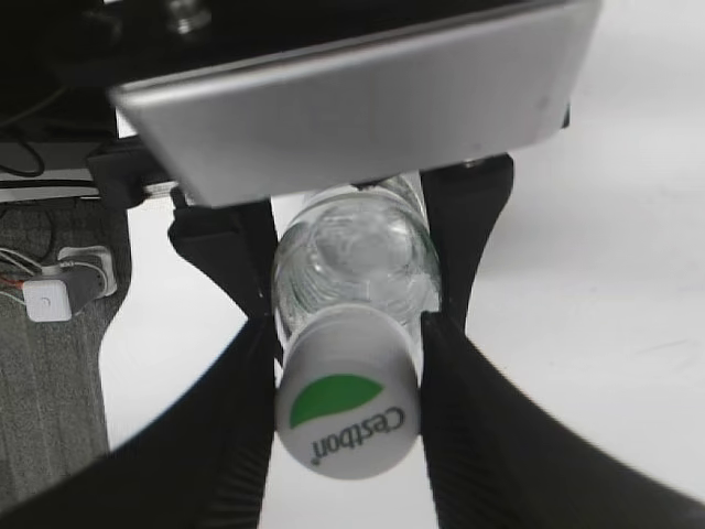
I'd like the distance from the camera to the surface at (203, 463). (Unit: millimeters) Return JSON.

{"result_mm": 69}

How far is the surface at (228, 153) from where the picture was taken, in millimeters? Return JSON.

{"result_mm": 78}

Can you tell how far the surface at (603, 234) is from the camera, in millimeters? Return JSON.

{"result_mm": 279}

